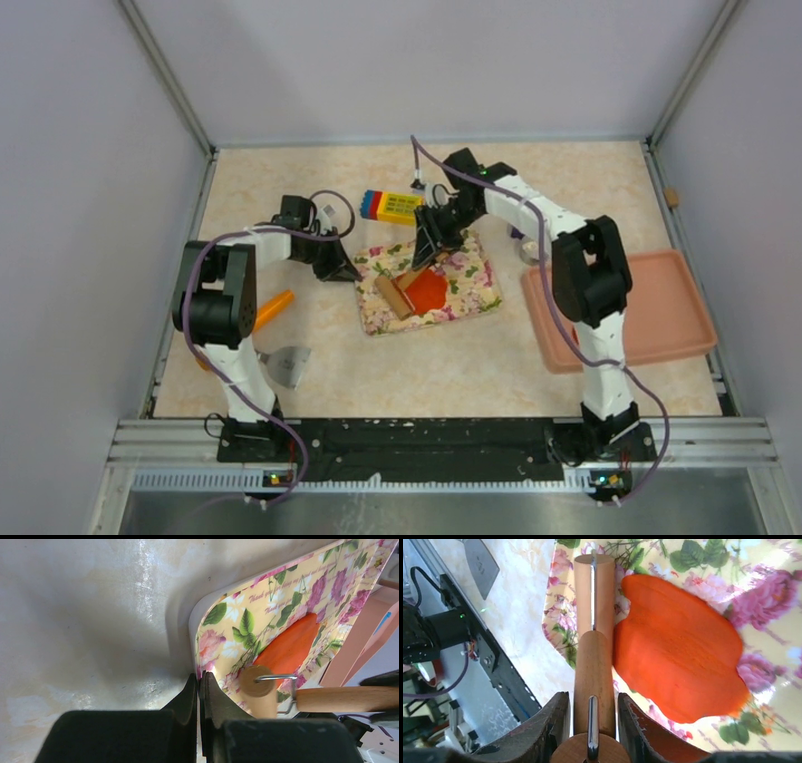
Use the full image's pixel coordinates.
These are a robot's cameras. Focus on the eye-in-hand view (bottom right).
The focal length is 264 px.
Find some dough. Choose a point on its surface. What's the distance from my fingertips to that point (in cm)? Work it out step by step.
Where the fingertips would meet: at (594, 697), depth ≈ 14.9 cm
Dough: at (678, 648), depth ≈ 19.3 cm
Ahead = object depth − fingertip depth = 19.3 − 14.9 = 4.4 cm
Right of the fingertips ≈ 6.0 cm
Down from the fingertips ≈ -3.0 cm
Distance = √(ahead² + right² + down²) = √(4.4² + 6.0² + (-3.0)²) = 8.0 cm
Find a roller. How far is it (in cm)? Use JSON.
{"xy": [592, 605], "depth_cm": 19.9}
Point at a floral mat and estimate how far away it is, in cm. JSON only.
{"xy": [782, 586], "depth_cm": 13.7}
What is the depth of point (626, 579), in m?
0.204
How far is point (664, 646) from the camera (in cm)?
20.1
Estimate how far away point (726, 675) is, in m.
0.176
